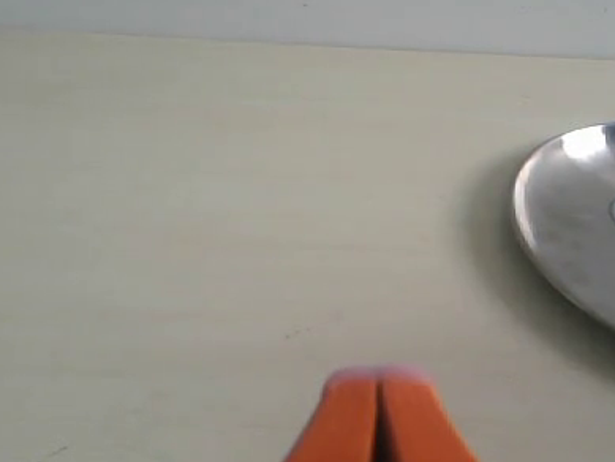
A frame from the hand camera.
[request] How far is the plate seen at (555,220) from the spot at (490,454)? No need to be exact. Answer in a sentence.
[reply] That's roughly 0.18 m.
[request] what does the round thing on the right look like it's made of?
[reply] shiny metal
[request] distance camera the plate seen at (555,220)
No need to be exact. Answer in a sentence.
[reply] The plate seen at (555,220) sits about 0.45 m away.
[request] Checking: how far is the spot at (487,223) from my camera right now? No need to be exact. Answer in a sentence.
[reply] I'd estimate 0.45 m.
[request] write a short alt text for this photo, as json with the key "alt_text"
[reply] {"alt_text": "a pale tabletop with part of a round silver dish at the right and orange gripper tips at the bottom"}
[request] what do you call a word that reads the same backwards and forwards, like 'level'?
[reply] it's called a palindrome.
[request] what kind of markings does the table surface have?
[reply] faint streaks, like wood grain
